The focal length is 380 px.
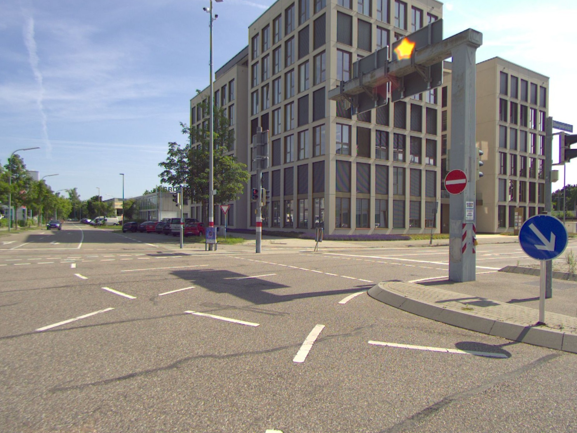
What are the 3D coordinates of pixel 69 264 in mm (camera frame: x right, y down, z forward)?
(-6812, 1436, 11555)

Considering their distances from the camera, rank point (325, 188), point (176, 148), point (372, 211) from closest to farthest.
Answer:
point (176, 148)
point (325, 188)
point (372, 211)

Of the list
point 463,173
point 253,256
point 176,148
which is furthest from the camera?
point 176,148

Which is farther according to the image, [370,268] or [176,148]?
[176,148]

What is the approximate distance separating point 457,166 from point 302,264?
5.22m

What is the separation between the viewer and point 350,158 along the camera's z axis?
39.0 meters

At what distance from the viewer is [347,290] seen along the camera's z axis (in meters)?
7.72

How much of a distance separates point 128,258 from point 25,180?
40070mm

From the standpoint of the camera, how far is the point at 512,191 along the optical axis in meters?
56.7

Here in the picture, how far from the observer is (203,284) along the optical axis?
26.7 feet

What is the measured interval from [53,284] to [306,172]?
33527 mm

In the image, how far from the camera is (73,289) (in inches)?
291

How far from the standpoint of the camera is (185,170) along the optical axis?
106 feet

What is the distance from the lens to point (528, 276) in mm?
10132

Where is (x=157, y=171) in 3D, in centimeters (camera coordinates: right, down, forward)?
(-1141, -379, 3288)

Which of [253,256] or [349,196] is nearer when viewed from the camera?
[253,256]

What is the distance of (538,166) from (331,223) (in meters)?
42.1

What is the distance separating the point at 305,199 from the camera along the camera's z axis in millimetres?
40059

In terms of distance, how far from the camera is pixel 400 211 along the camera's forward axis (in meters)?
43.4

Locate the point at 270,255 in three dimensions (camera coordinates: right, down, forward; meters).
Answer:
(-0.78, 1.56, 16.09)

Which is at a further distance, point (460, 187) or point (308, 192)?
point (308, 192)

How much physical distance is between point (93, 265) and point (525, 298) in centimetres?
1120

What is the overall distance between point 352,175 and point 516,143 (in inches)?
1275
